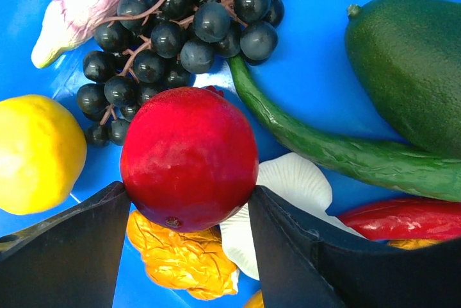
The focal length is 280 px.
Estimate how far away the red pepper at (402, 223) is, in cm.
16.1
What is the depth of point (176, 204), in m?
0.11
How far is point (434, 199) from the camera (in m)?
0.15
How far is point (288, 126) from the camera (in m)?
0.15
